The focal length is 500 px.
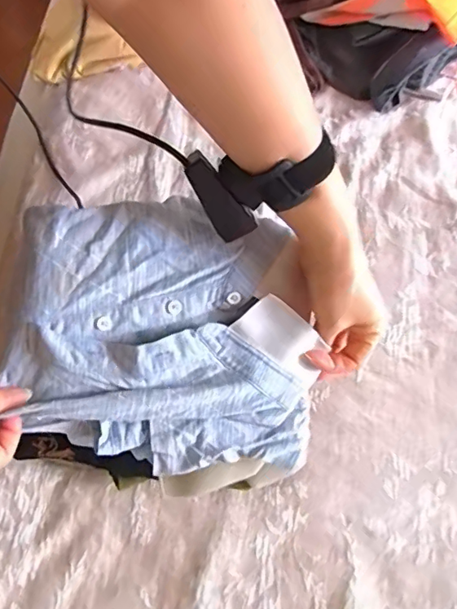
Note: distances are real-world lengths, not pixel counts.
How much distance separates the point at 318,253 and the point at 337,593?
30.4 centimetres

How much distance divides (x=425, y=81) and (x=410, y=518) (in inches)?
18.89

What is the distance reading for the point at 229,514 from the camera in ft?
1.594

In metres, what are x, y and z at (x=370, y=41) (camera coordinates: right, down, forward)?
(0.163, -0.312, 0.600)

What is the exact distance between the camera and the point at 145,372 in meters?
0.379

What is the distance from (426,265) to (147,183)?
12.57 inches

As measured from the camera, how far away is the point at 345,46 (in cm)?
60.9

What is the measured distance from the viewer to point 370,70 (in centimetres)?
61.4

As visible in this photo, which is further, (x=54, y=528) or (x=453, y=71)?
(x=453, y=71)

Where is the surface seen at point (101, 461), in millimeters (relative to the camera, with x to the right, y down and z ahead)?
(-118, 140, 453)

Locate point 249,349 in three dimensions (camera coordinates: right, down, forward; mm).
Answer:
(14, 34, 406)

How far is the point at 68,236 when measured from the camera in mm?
385

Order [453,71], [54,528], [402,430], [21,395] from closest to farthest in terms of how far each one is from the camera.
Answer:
[21,395]
[54,528]
[402,430]
[453,71]

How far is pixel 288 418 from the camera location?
43.3 centimetres

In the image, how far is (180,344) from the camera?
0.388 metres

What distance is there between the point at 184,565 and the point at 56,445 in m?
0.160

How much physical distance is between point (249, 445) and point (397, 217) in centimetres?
31.5

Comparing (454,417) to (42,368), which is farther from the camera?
(454,417)

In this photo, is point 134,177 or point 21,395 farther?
point 134,177

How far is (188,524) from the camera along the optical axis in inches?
19.00

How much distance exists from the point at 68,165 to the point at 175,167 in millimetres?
125

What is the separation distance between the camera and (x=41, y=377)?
0.374 meters

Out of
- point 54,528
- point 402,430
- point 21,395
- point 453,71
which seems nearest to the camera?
point 21,395
